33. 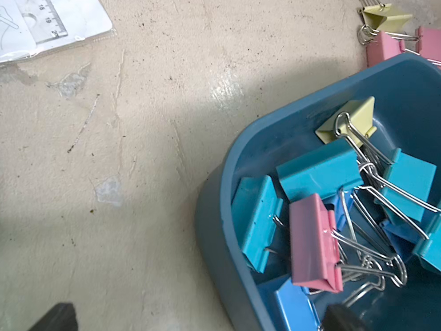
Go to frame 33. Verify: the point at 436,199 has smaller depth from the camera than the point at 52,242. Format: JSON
{"estimate": false}
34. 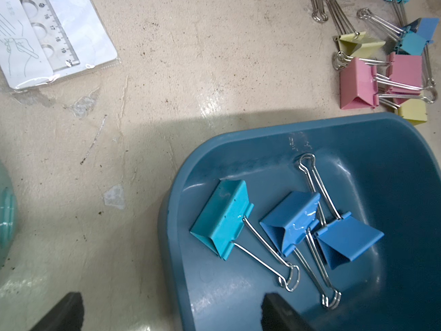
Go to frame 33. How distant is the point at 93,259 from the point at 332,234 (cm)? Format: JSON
{"estimate_cm": 15}
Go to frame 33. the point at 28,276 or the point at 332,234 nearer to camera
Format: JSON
{"estimate": "point at 28,276"}
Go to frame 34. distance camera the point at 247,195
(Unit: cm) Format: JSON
{"estimate_cm": 19}
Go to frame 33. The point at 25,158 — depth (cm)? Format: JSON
{"estimate_cm": 16}
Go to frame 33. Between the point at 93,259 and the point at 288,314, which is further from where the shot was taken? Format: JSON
{"estimate": "point at 288,314"}
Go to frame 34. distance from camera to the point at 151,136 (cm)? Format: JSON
{"estimate_cm": 17}
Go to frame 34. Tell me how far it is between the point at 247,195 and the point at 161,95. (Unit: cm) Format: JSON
{"estimate_cm": 10}
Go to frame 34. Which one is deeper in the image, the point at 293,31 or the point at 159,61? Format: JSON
{"estimate": "point at 293,31"}
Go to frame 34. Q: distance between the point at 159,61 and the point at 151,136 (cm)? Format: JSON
{"estimate_cm": 6}
